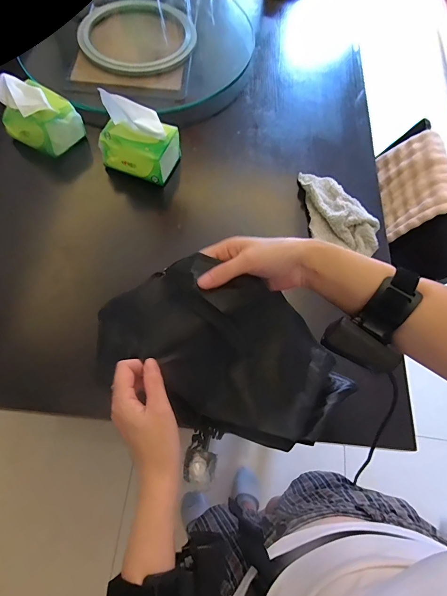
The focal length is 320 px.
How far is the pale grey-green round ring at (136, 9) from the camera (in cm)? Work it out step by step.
Edge pixels: (76, 38), (197, 38)
Physical size ≈ 29.7 cm
Apparent size = 197 - 76 = 121 px
Distance = focal length · physical size / apparent size = 320 · 29.7 / 121 = 78.5 cm
